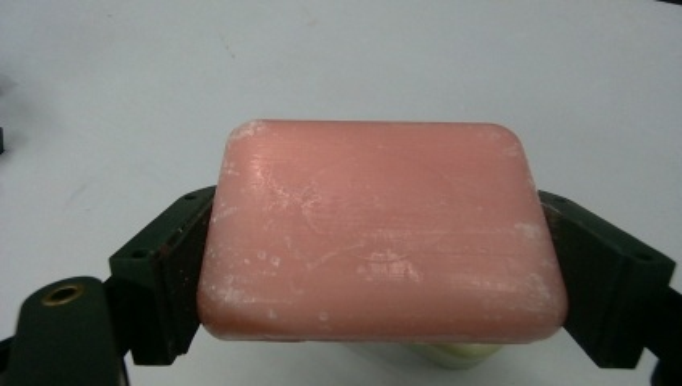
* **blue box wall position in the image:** can't see any blue box wall
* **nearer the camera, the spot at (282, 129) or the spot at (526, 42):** spot at (282, 129)
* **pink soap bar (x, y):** (378, 234)
